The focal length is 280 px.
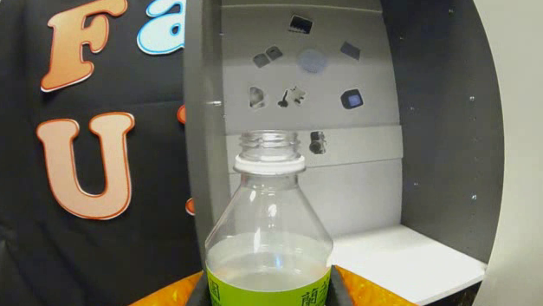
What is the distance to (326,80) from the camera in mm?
538

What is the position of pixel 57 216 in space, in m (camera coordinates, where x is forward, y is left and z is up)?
(0.638, 0.648, -0.225)

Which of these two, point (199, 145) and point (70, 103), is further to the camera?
point (70, 103)

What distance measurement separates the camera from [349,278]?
0.124 m

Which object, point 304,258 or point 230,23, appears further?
point 230,23

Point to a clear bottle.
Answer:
(268, 298)

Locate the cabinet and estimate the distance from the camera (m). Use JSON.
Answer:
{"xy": [312, 92], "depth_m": 0.535}

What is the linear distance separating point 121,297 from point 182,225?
1.301 ft

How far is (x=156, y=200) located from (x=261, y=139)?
63.2cm

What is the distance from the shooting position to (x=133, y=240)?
66.4cm

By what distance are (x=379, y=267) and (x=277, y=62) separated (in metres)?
0.459

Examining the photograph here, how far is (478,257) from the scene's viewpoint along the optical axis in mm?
305

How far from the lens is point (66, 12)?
1.946ft

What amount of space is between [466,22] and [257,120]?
42.3 centimetres

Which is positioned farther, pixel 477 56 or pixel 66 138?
pixel 66 138

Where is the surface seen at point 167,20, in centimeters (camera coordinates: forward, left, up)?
(66.0, 29.3, 42.3)

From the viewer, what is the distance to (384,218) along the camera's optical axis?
0.554 metres

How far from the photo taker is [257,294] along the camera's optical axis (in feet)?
0.337

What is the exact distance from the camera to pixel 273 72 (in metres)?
0.526
